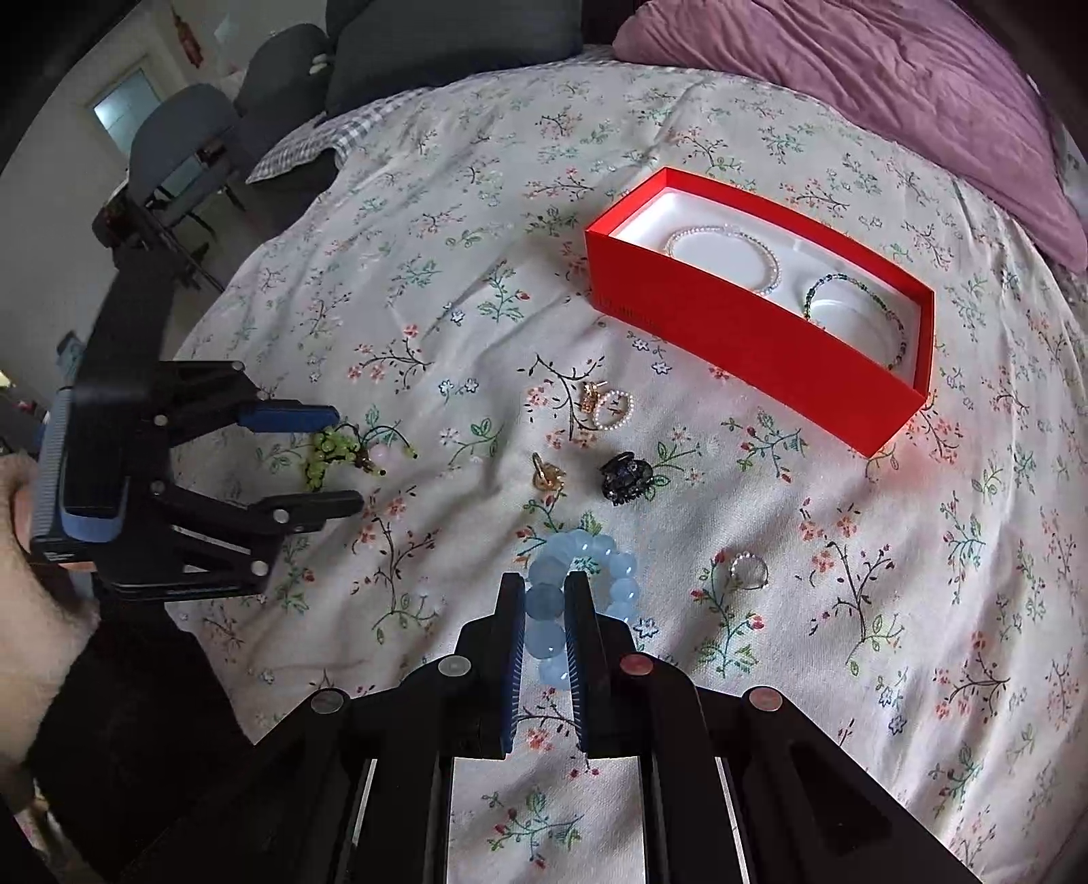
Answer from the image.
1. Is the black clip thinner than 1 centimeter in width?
no
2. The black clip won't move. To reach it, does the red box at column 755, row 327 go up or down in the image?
down
